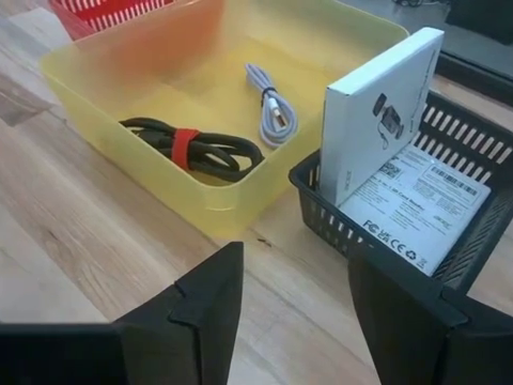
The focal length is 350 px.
How far should you strafe to line up with the white box @ (375,99)? Report lengths in inches.
=> 2.1 inches right
My fingers need to get to the yellow bin @ (157,68). Left or right, up or down, forward or back, by how much each? Report lengths in inches.
=> 4.5 inches left, 2.0 inches up, 10.2 inches forward
Where does the black basket @ (468,142) sit laterally compared with the fingertips? Report lengths in inches.
=> 5.8 inches right
How deep is the white box @ (375,99) relative to the fingertips, in the gripper's pointing direction? Report lengths in inches.
=> roughly 4.5 inches
